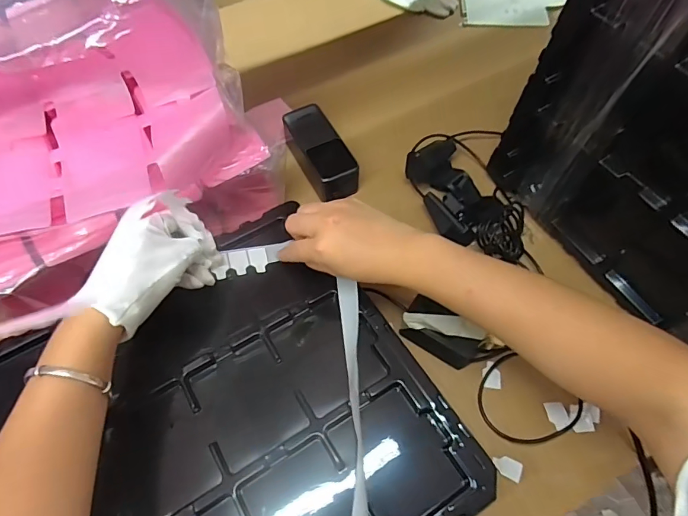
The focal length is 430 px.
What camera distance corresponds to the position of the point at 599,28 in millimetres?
372

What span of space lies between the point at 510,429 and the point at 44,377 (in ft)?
1.355

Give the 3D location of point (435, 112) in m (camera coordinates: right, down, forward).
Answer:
(0.124, -0.199, 0.597)

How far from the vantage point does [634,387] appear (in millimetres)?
306

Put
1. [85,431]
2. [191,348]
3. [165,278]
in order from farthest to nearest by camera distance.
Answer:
[191,348]
[165,278]
[85,431]

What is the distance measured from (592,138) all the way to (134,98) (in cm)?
44.0

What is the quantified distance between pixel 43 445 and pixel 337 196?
0.397 meters

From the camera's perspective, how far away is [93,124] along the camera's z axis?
1.291 feet

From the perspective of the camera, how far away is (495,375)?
451 mm

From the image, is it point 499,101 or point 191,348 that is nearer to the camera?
point 191,348

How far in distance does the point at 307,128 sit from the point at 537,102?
272mm

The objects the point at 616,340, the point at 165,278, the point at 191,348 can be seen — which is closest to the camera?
the point at 616,340

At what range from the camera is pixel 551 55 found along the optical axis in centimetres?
42.2

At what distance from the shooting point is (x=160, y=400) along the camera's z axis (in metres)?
0.415

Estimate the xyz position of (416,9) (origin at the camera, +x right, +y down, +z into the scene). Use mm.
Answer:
(120, -412, 730)

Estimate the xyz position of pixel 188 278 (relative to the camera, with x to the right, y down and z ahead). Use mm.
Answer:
(-147, 20, 397)

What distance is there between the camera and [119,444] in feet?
1.172

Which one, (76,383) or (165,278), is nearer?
(76,383)

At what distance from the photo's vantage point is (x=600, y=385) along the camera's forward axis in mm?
322

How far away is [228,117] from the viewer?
1.289 feet

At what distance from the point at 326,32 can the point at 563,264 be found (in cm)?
55.1

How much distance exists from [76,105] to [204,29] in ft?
0.478

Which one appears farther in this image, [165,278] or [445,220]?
[445,220]
